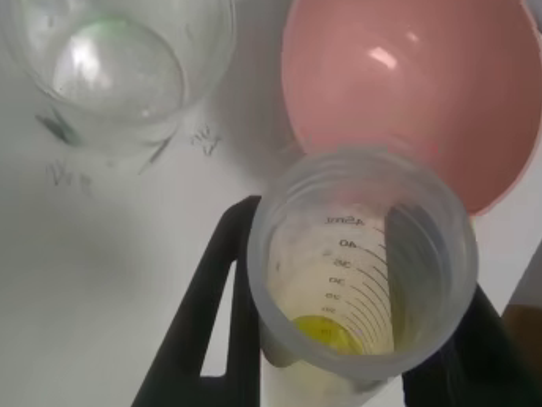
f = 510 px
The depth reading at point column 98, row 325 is 10.7 inches.
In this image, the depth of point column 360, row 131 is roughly 12.3 inches.
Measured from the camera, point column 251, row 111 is 11.8 inches away.
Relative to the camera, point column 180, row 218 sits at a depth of 11.3 inches.
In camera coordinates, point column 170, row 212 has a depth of 11.2 inches.
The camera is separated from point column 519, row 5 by 10.6 inches.
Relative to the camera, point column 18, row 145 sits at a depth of 10.4 inches.
